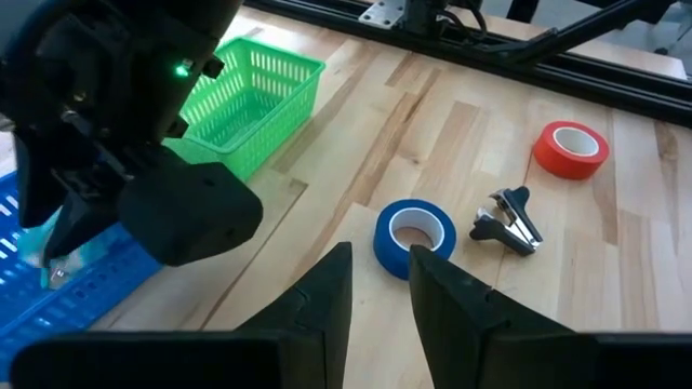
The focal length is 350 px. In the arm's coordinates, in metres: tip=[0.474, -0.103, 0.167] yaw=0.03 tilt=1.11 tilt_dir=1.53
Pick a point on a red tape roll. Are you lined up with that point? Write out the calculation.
Red tape roll: pixel (570, 148)
Where the gripper would land if it went straight down: below the image
Offset right in the image ~ 0.230 m
Offset up in the image ~ 0.218 m
Image right, in the arm's axes = (cos(yaw), sin(yaw)) = (cos(0.03), sin(0.03)) = (1.000, 0.030)
Image up, in the arm's axes = (-sin(yaw), cos(yaw)) = (-0.030, 1.000)
Move = offset right * image right + offset up * image up = 0.230 * (1.000, 0.030) + 0.218 * (-0.030, 1.000) = (0.223, 0.225) m
New position = tip + move = (0.474, -0.103) + (0.223, 0.225) = (0.697, 0.122) m
Length of the move = sqrt(0.223**2 + 0.225**2) = 0.317 m
Lined up (within 0.02 m)? 0.317 >= 0.02, so no
